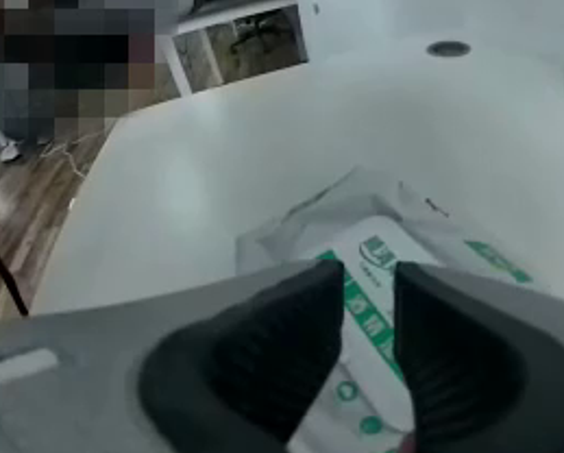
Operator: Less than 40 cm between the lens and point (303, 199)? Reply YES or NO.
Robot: YES
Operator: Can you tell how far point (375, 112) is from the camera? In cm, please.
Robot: about 33.4 cm
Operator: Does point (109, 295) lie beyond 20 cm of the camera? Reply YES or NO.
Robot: YES
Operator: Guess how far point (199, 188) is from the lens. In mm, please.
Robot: about 326 mm
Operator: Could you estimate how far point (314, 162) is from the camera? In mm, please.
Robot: about 305 mm
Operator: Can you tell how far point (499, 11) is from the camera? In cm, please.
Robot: about 33.6 cm
